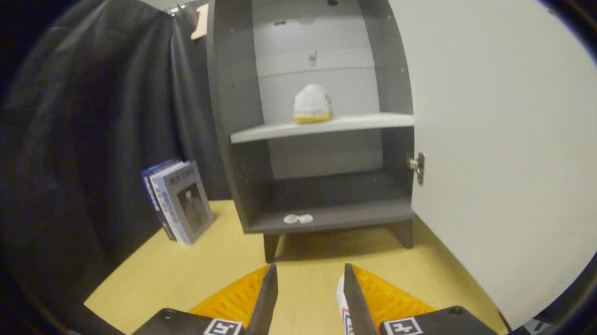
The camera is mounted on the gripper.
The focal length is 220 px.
Along the camera's viewing axis, the shoe cabinet seen at (x=327, y=200) is 51.7 cm out.
From the viewpoint of this photo, the spot at pixel (x=319, y=47) is 52.6 cm away.
Of the spot at pixel (x=382, y=105) and the spot at pixel (x=242, y=200), the one with the larger depth is the spot at pixel (x=382, y=105).
